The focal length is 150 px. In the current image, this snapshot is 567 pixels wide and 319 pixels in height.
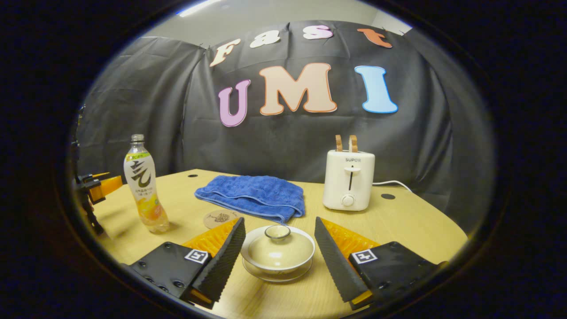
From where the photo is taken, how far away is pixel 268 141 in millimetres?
759

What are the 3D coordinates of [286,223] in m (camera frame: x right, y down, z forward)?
(0.008, 0.153, 0.290)

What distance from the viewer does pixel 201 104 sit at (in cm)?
86.2

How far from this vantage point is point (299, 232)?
158 millimetres

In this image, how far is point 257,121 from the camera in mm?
755

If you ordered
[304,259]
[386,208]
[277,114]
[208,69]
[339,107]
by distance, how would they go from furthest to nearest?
[208,69] > [277,114] > [339,107] > [386,208] > [304,259]

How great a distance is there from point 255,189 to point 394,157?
0.643m

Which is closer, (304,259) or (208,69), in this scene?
(304,259)

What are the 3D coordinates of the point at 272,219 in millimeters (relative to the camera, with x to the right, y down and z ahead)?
(-24, 144, 289)

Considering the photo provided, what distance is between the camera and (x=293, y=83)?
62.8 cm

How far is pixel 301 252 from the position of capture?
11.9cm

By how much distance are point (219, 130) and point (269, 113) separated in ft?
1.319

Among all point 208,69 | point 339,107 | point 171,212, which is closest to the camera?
point 171,212

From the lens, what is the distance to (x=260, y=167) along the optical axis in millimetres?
810

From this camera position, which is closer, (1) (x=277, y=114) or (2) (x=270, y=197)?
(2) (x=270, y=197)

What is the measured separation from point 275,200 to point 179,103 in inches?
44.94

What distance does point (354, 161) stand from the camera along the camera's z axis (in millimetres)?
316

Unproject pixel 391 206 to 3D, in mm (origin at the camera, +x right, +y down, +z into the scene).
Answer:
(336, 153, 324)

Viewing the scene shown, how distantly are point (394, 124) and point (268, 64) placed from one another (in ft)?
2.592

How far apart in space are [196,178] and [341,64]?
1026mm

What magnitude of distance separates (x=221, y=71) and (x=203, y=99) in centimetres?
29.4

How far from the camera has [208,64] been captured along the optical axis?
2.720 ft

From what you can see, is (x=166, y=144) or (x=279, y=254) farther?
(x=166, y=144)
